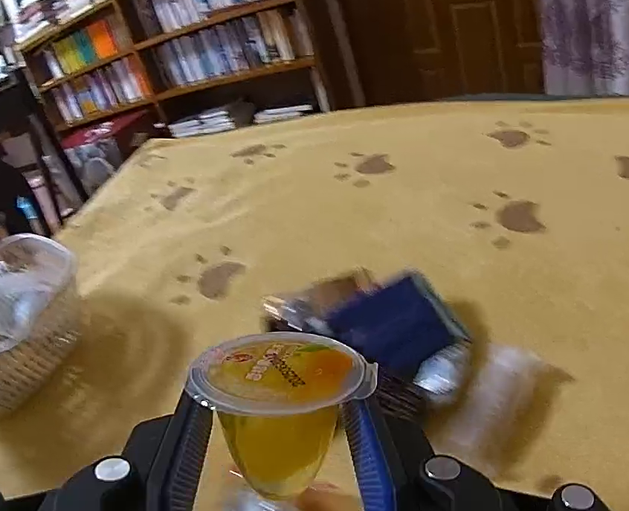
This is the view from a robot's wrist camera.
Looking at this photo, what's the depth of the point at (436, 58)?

approximately 165 centimetres

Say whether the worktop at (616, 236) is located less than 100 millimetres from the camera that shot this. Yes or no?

no

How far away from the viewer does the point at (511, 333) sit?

approximately 25 centimetres

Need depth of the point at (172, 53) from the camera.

approximately 182 centimetres

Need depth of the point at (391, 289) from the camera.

approximately 26 centimetres

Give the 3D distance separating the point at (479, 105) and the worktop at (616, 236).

approximately 27 centimetres

